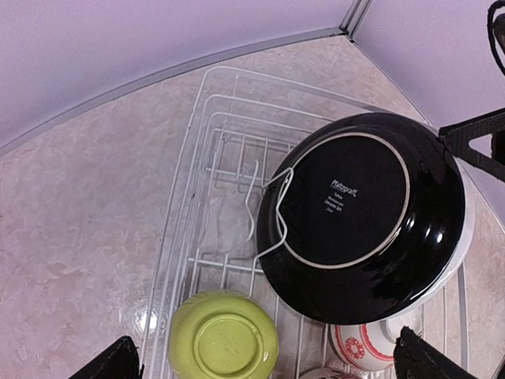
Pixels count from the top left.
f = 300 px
Prompt: If a hook dragged the black plate at <372, 209> horizontally until it reached the nearer side edge of the picture, would it move left or right?
Response: Right

Prompt: If a pan meant to centre the black plate at <372, 209> went the wrong way, which edge of the view would the black plate at <372, 209> drift toward, left or right?
Response: Right

